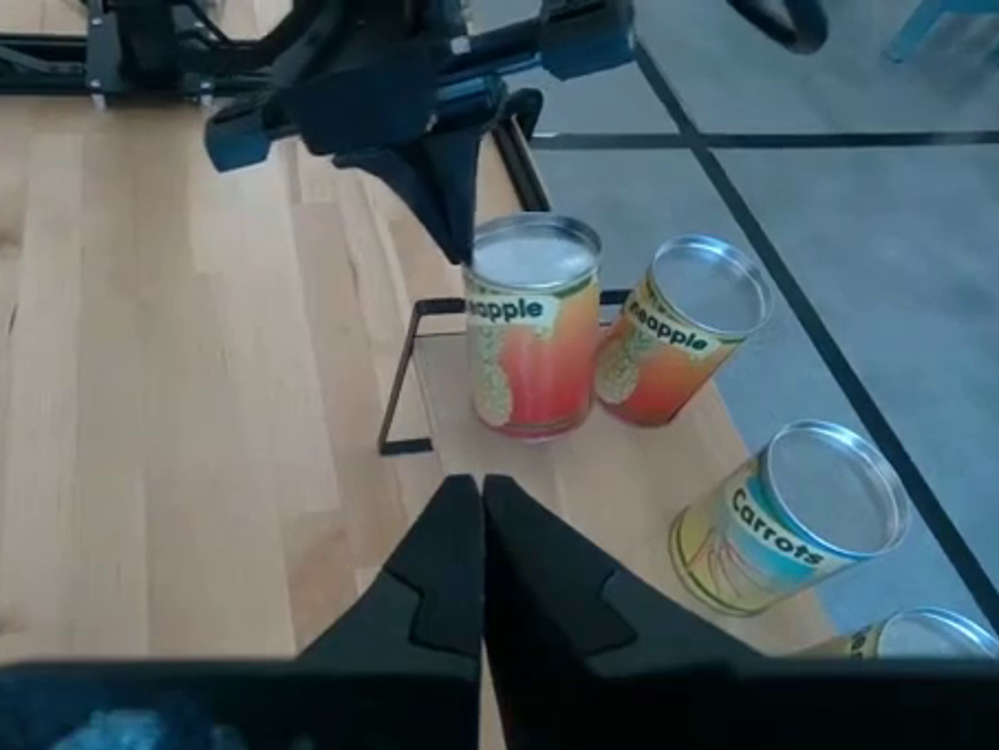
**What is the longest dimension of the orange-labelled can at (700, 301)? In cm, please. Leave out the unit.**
11.3

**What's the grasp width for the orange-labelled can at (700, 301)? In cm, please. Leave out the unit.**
6.2

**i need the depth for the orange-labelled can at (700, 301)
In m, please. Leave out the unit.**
0.378

